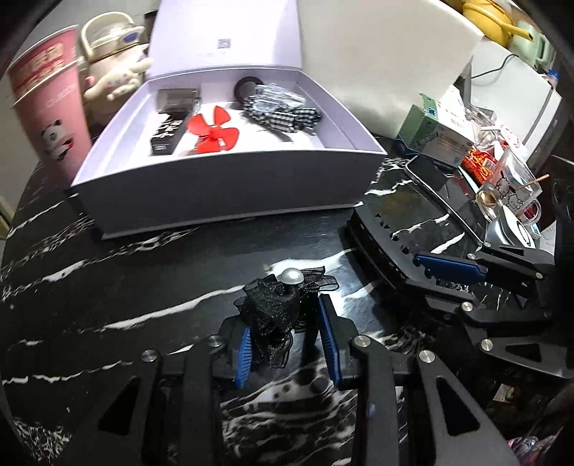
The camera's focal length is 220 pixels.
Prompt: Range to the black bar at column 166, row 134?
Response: 17.7 cm

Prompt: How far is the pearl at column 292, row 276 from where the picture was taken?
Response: 10.5 cm

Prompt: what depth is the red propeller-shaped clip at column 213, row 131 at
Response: 17.9 cm

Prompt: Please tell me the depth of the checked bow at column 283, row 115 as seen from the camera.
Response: 21.0 cm

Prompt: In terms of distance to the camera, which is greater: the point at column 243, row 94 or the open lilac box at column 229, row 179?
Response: the point at column 243, row 94

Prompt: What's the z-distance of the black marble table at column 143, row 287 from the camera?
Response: 12.2 cm

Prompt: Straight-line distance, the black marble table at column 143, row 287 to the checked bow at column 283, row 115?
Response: 21.0 cm

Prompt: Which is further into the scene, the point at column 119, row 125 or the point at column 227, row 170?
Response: the point at column 119, row 125

